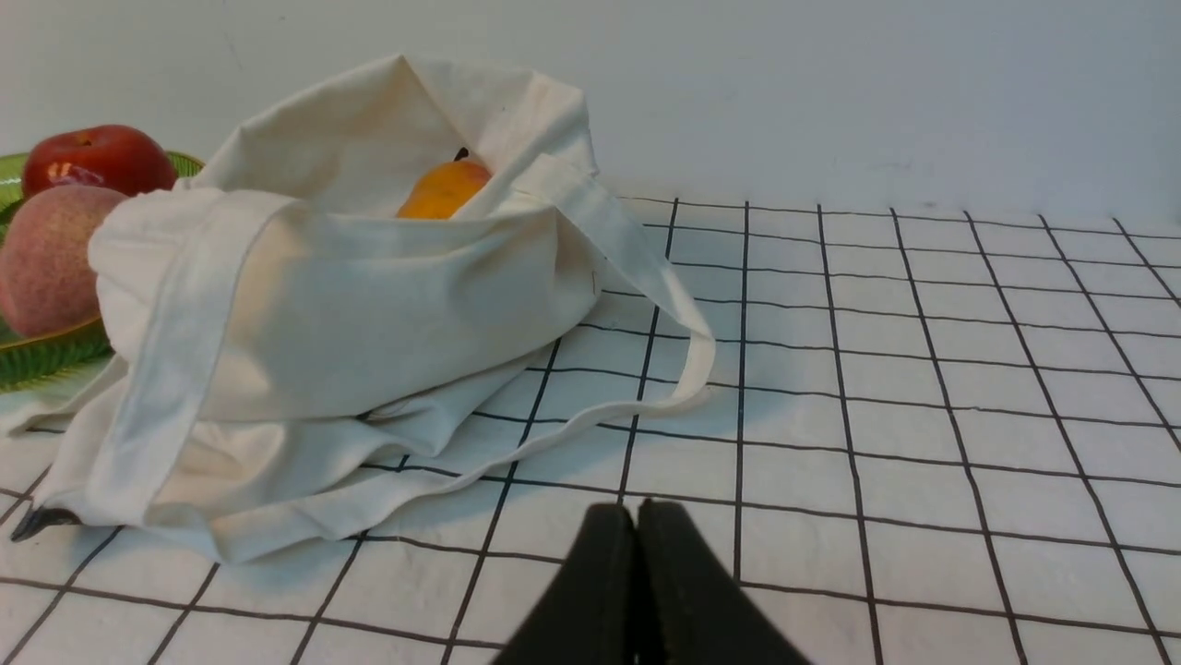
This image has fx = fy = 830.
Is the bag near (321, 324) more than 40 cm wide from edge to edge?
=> No
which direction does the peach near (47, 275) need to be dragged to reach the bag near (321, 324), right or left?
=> right
